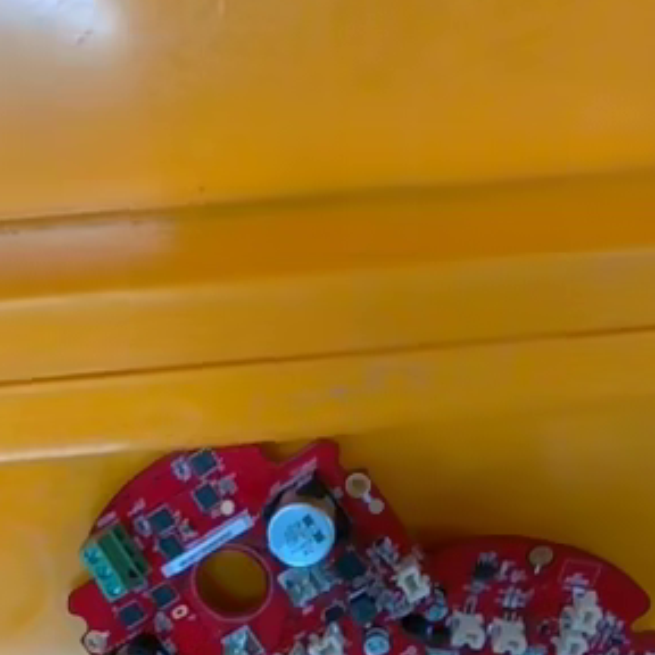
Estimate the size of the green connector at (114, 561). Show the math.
Physical size ≈ 1.7 cm
Opposite edges: (96, 534), (133, 589)
Size in pixels = sqrt((133 - 96)^2 + (589 - 534)^2) = 66 px
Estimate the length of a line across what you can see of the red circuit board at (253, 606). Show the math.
Physical size ≈ 9.0 cm
Opposite edges: (76, 615), (417, 598)
Size in pixels = sqrt((417 - 76)^2 + (615 - 598)^2) = 341 px
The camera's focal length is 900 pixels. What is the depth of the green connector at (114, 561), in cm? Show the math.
Distance from the camera = focal length * physical size / size in pixels = 900 * 1.7 / 66 = 23.2 cm
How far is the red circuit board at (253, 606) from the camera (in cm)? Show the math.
Distance from the camera = focal length * physical size / size in pixels = 900 * 9.0 / 341 = 23.8 cm
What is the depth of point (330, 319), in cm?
15.8
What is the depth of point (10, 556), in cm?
24.0
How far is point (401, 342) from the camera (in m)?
0.16
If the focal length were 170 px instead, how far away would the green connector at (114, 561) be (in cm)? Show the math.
Distance from the camera = focal length * physical size / size in pixels = 170 * 1.7 / 66 = 4.4 cm
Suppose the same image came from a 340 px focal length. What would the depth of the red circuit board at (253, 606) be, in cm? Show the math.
Distance from the camera = focal length * physical size / size in pixels = 340 * 9.0 / 341 = 9.0 cm
